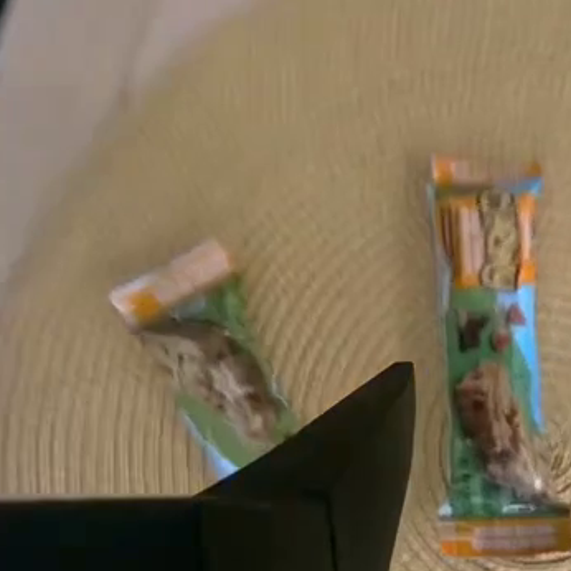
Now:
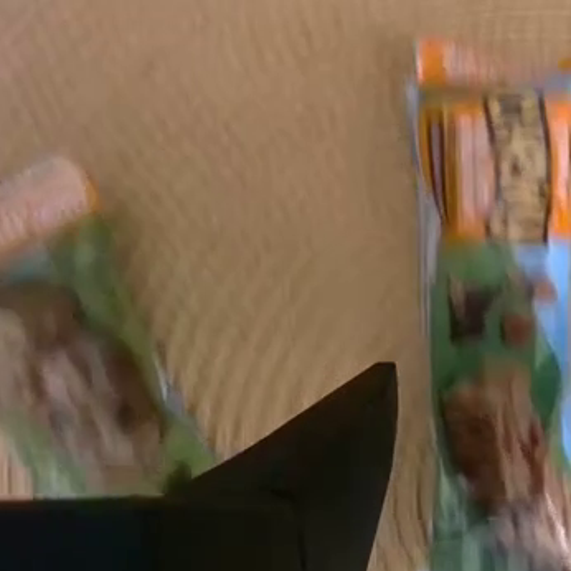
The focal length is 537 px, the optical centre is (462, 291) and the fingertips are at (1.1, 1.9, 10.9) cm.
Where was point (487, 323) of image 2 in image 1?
[481, 339]
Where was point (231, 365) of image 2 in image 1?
[314, 370]
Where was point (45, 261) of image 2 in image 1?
[206, 306]
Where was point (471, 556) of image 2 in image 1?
[476, 492]
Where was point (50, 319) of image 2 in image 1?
[214, 342]
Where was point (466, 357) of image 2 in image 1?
[469, 361]
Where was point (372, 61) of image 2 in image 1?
[403, 171]
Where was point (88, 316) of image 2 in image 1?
[234, 340]
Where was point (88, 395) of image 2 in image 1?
[238, 389]
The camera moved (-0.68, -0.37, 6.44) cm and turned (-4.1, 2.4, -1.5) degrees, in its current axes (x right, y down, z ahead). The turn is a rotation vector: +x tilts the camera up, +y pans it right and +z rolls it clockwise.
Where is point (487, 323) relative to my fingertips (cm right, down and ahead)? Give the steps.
In image 1: (481, 339)
Lens distortion: small
Corrected for the turn = (481, 339) rotated by (4.1, -2.4, 1.5) degrees = (458, 301)
Disparity in x = 458 - 487 = -29 px
Pixels from centre = 458 - 462 = -4 px
Depth = (focal length · move right - pixels from centre · move ahead) / disparity = (537 · (-0.68) - (-4) · 6.44) / (-29) = (-365.16 - (-25.76)) / (-29) = -339.4 / (-29) = 11.7 cm
Right of the camera = (x - centre x) · depth / focal length = (487 - 462) · 11.7 / 537 = 0.5 cm
Down from the camera = (y - centre y) · depth / focal length = (323 - 291) · 11.7 / 537 = 0.7 cm
Offset = (right, down, depth) - fingertips = (0.5, 0.7, 11.7) - (1.1, 1.9, 10.9) = (-0.6, -1.2, 0.8) cm
Is that point where the fingertips would close? maybe
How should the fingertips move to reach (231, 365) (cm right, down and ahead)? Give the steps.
In image 1: (314, 370)
Lens distortion: small
Corrected for the turn = (314, 370) rotated by (4.1, -2.4, 1.5) degrees = (289, 328)
Disparity in x = 289 - 231 = 58 px
Pixels from centre = 289 - 462 = -173 px
Depth = (focal length · move right - pixels from centre · move ahead) / disparity = (537 · (-0.68) - (-173) · 6.44) / 58 = (-365.16 - (-1114.12)) / 58 = 748.96 / 58 = 12.9 cm
Right of the camera = (x - centre x) · depth / focal length = (231 - 462) · 12.9 / 537 = -5.5 cm
Down from the camera = (y - centre y) · depth / focal length = (365 - 291) · 12.9 / 537 = 1.8 cm
Offset = (right, down, depth) - fingertips = (-5.5, 1.8, 12.9) - (1.1, 1.9, 10.9) = (-6.6, -0.1, 2.0) cm
Is that point where the fingertips would close? no
